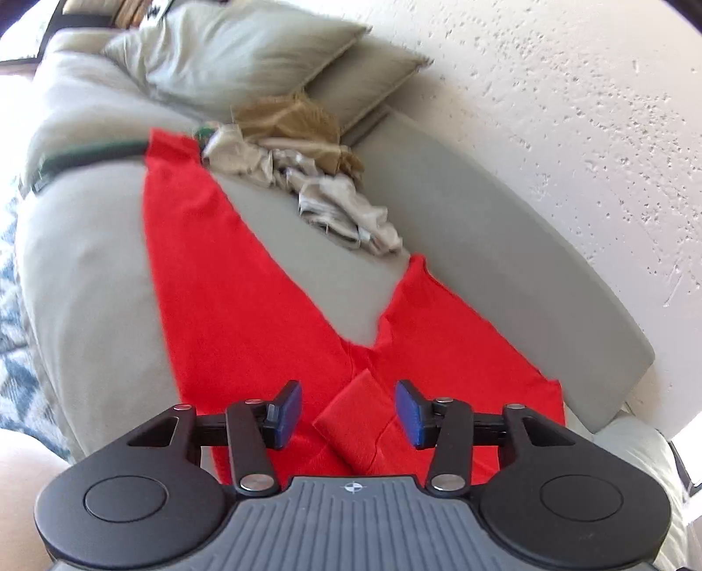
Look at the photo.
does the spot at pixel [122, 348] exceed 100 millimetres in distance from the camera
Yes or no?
yes
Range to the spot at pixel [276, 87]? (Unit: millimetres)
555
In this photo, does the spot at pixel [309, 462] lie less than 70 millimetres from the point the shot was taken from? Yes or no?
no
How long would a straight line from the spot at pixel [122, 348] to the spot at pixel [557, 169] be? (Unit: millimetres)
861
